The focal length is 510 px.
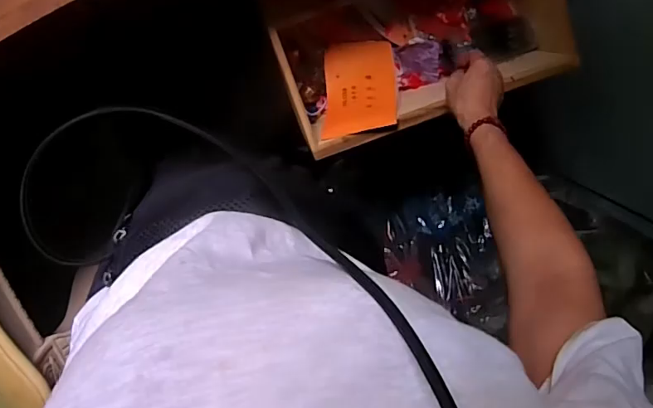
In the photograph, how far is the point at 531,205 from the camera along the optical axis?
421mm

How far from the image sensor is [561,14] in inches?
24.46

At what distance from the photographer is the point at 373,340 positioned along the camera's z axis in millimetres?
212

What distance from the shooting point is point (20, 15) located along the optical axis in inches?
14.18

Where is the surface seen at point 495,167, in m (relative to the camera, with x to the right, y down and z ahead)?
(0.163, -0.034, 0.473)

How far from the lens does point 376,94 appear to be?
2.207 feet

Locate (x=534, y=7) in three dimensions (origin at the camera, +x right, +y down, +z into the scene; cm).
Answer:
(32.4, -29.6, 69.7)

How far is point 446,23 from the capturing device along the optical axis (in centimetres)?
70.4

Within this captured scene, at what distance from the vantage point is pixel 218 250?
29.5 cm

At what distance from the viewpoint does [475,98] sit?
1.751 ft

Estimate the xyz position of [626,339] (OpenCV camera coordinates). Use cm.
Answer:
(18.7, 8.3, 26.8)

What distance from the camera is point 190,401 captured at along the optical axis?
19.1cm
